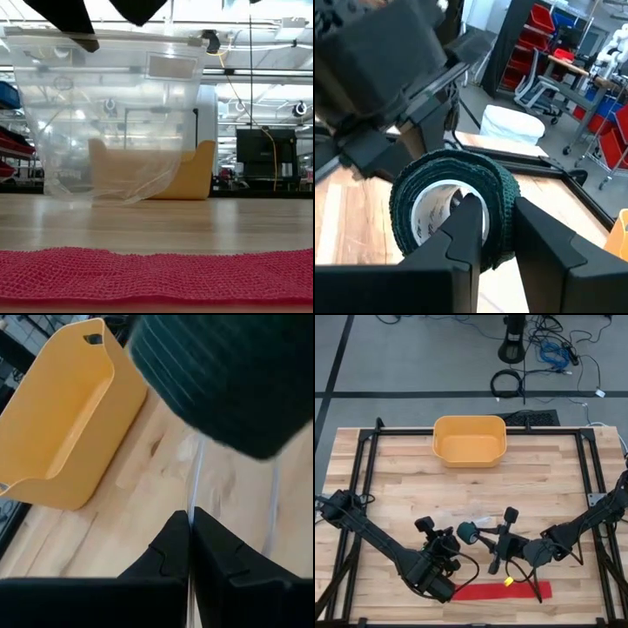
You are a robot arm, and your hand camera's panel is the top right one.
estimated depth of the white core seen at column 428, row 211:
0.4 feet.
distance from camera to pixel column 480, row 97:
14.5 feet.
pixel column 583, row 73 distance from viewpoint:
11.4 feet.
